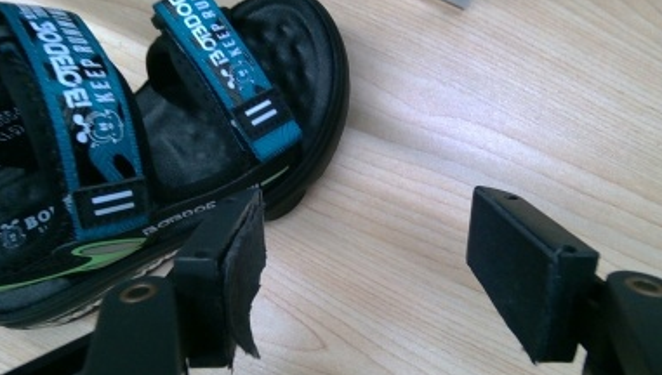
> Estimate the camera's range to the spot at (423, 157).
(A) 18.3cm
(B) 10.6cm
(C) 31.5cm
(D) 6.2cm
(A) 18.3cm
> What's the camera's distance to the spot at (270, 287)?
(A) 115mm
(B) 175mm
(B) 175mm
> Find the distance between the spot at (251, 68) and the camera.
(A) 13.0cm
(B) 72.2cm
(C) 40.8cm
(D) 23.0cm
(A) 13.0cm
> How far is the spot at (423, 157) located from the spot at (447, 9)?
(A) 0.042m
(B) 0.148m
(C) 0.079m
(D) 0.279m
(C) 0.079m
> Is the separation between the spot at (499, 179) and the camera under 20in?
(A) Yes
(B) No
(A) Yes
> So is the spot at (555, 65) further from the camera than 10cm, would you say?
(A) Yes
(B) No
(A) Yes
